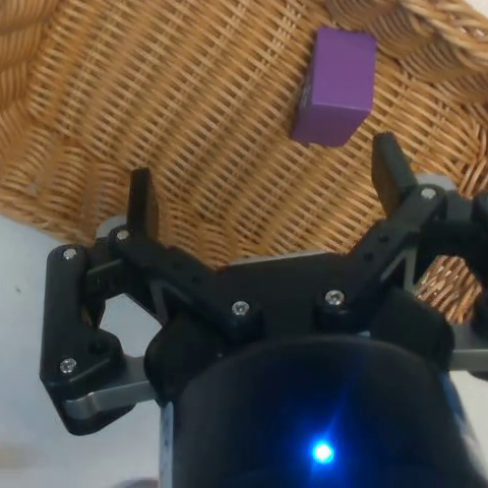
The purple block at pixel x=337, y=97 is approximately 3.4 cm in width.
